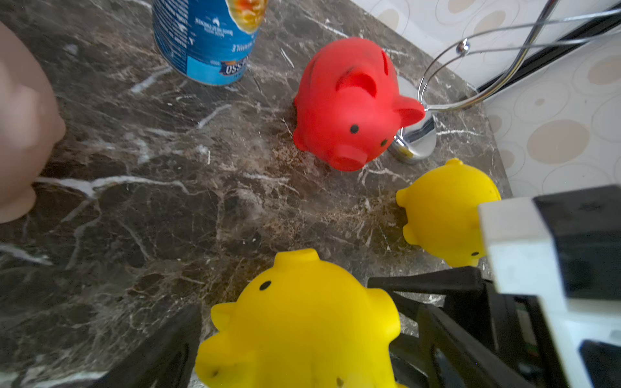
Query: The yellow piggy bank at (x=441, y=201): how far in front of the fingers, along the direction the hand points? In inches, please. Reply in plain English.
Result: Depth-wise, along the approach, the yellow piggy bank at (x=441, y=201) lies in front of the fingers by 6.1 inches.
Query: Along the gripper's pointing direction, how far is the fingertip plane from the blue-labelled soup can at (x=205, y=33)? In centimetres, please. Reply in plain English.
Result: Along the gripper's pointing direction, the blue-labelled soup can at (x=205, y=33) lies ahead of the fingertips by 13.6 centimetres.
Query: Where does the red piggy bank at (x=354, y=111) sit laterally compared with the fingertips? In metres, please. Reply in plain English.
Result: In the left-right direction, the red piggy bank at (x=354, y=111) is displaced from the claw by 0.038 metres right.
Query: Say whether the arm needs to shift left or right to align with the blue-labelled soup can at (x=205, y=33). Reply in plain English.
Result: To reach the blue-labelled soup can at (x=205, y=33), the hand has to go left.
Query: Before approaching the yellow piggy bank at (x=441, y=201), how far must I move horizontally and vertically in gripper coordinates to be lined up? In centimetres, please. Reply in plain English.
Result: In the gripper's own frame, pointing the fingers straight at the yellow piggy bank at (x=441, y=201) calls for a shift of 15.3 centimetres right and 3.2 centimetres down.
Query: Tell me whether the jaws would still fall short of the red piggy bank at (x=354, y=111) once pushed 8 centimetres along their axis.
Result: Yes.
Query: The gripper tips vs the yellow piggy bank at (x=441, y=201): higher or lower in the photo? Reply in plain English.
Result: In the photo, the gripper tips appear lower than the yellow piggy bank at (x=441, y=201).
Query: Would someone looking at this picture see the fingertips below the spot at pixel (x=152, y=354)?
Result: No.
